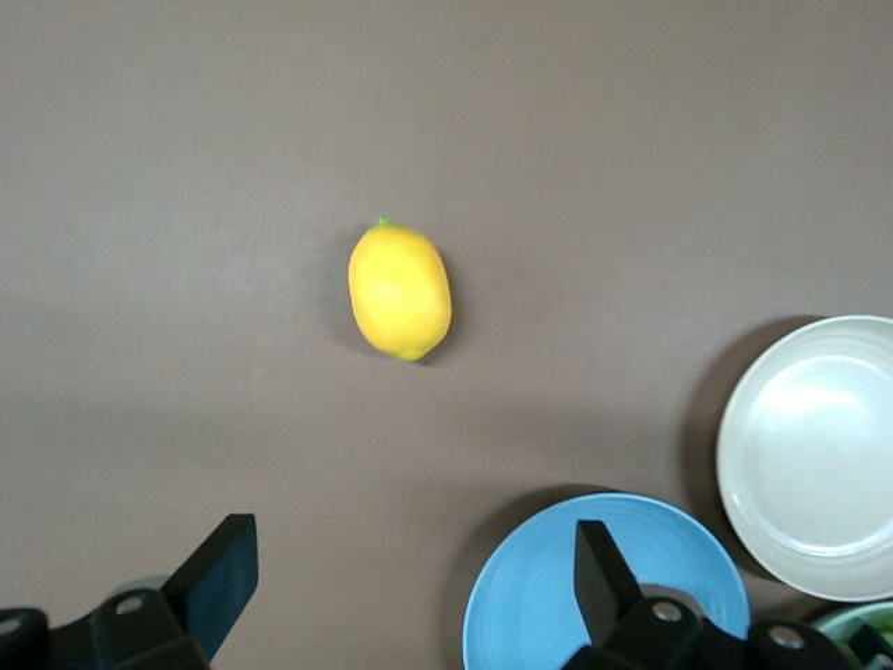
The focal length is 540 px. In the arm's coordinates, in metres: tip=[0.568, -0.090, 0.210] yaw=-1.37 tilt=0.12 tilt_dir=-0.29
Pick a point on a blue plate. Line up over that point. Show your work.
Blue plate: at (522, 614)
Spot straight below the gripper: (420, 434)
Gap right in the picture ≈ 0.070 m
Gap up in the picture ≈ -0.128 m
Picture right, in the arm's axes = (cos(yaw), sin(yaw)) = (cos(-1.37), sin(-1.37)) = (0.199, -0.980)
Picture up, in the arm's axes = (-sin(yaw), cos(yaw)) = (0.980, 0.199)
Move = gap right · picture right + gap up · picture up = 0.070 · (0.199, -0.980) + (-0.128) · (0.980, 0.199) = (-0.112, -0.094) m
Target = tip + move = (0.568, -0.090) + (-0.112, -0.094) = (0.456, -0.184) m
Length of the move = √((-0.112)² + (-0.094)²) = 0.146 m
Lined up before moving (within 0.02 m)? 0.146 ≥ 0.02, so no
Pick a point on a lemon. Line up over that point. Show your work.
Lemon: at (401, 303)
Spot straight below the gripper: (420, 434)
Gap right in the picture ≈ -0.009 m
Gap up in the picture ≈ 0.087 m
Picture right, in the arm's axes = (cos(yaw), sin(yaw)) = (cos(-1.37), sin(-1.37)) = (0.199, -0.980)
Picture up, in the arm's axes = (-sin(yaw), cos(yaw)) = (0.980, 0.199)
Move = gap right · picture right + gap up · picture up = -0.009 · (0.199, -0.980) + 0.087 · (0.980, 0.199) = (0.083, 0.026) m
Target = tip + move = (0.568, -0.090) + (0.083, 0.026) = (0.651, -0.064) m
Length of the move = √(0.083² + 0.026²) = 0.087 m
Lined up before moving (within 0.02 m)? 0.087 ≥ 0.02, so no
